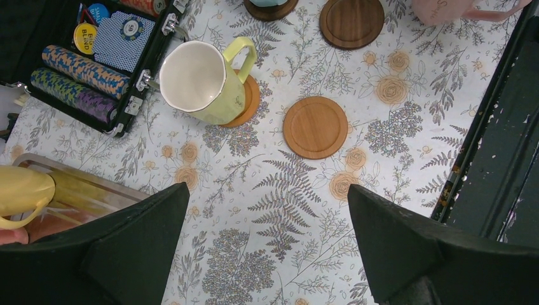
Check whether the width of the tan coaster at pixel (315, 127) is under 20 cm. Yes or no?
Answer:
yes
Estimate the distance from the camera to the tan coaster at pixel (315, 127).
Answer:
38.5 cm
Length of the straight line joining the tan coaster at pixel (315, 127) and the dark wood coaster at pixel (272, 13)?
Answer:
19.0 cm
